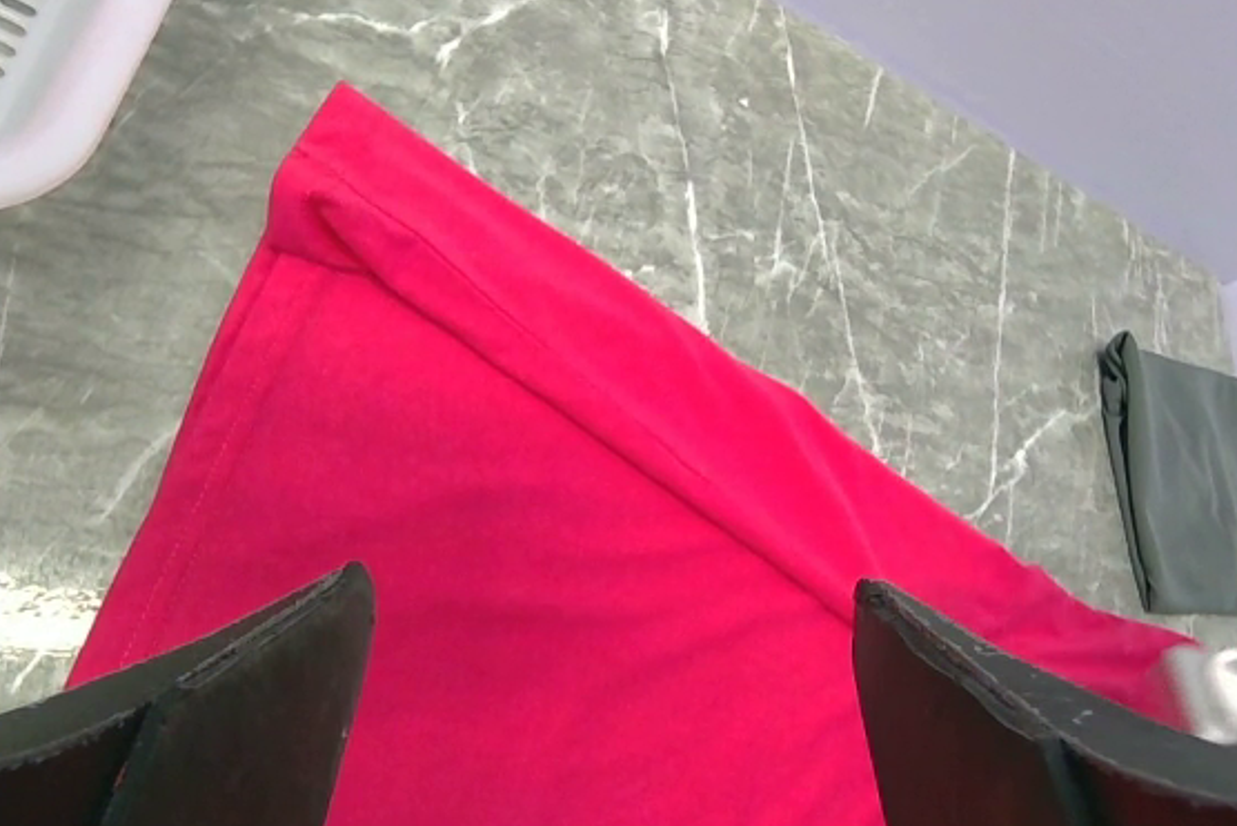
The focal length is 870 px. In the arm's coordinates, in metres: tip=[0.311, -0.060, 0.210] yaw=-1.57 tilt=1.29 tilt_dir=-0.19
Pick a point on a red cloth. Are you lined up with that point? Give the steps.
Red cloth: at (606, 809)
Going straight down, the gripper lands at: (321, 700)
Offset right in the image ≈ 0.118 m
Offset up in the image ≈ -0.034 m
Image right, in the arm's axes = (cos(yaw), sin(yaw)) = (cos(-1.57), sin(-1.57)) = (0.001, -1.000)
Image up, in the arm's axes = (-sin(yaw), cos(yaw)) = (1.000, 0.001)
Move = offset right × image right + offset up × image up = 0.118 × (0.001, -1.000) + (-0.034) × (1.000, 0.001) = (-0.034, -0.118) m
Goal = tip + move = (0.311, -0.060) + (-0.034, -0.118) = (0.277, -0.178) m
Length of the move = √((-0.034)² + (-0.118)²) = 0.123 m
Lined up (within 0.02 m)? 0.123 ≥ 0.02, so no
